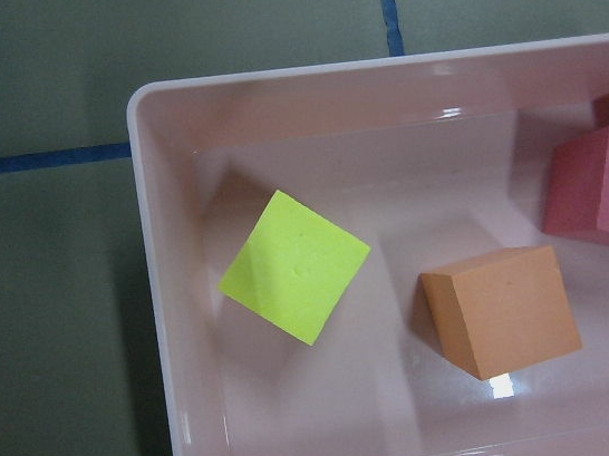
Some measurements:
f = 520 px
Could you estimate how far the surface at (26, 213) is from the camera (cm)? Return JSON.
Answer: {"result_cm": 34}
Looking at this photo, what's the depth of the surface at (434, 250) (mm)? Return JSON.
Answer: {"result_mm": 345}
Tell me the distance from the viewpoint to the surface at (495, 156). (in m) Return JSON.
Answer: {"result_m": 0.35}
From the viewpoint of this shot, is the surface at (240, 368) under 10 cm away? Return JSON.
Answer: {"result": false}
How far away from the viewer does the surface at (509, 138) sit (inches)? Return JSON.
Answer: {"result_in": 14}
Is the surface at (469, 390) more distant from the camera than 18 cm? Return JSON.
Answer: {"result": true}
